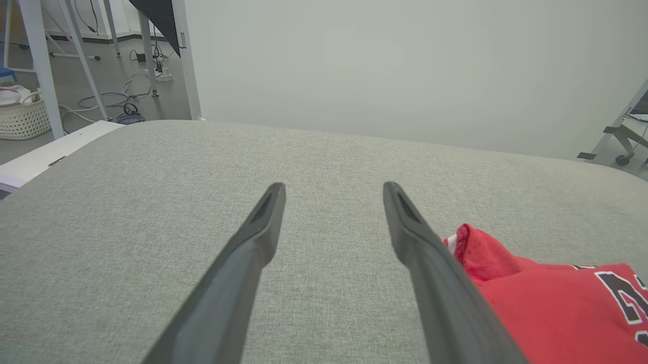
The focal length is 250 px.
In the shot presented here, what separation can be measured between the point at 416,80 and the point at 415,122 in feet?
0.377

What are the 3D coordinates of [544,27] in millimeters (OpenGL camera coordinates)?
(500, 331, -528)

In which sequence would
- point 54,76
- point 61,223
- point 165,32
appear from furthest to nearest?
point 54,76, point 165,32, point 61,223

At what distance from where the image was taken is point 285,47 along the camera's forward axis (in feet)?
1.893

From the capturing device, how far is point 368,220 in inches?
10.21

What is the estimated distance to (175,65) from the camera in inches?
74.43

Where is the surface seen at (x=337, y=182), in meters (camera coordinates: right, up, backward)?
(0.018, -0.012, -0.305)

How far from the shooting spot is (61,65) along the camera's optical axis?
1.734 m

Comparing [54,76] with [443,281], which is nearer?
[443,281]

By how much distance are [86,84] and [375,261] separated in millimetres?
2057

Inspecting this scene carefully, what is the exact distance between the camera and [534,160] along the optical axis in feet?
1.495

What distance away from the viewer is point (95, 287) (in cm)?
17.7

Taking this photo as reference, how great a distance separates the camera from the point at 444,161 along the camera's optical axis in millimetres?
390

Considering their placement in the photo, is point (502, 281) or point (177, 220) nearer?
point (502, 281)

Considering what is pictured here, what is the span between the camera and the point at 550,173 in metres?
0.407

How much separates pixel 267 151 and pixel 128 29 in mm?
3191

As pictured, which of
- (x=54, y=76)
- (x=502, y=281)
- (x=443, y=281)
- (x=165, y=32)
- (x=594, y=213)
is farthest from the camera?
(x=54, y=76)

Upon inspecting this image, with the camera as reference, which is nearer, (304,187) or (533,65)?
(304,187)

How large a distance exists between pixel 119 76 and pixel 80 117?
695 millimetres

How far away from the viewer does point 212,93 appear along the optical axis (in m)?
0.654

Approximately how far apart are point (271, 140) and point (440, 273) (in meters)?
0.350

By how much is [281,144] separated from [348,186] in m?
0.135

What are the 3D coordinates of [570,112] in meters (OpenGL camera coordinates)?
(0.677, 0.165, -0.643)
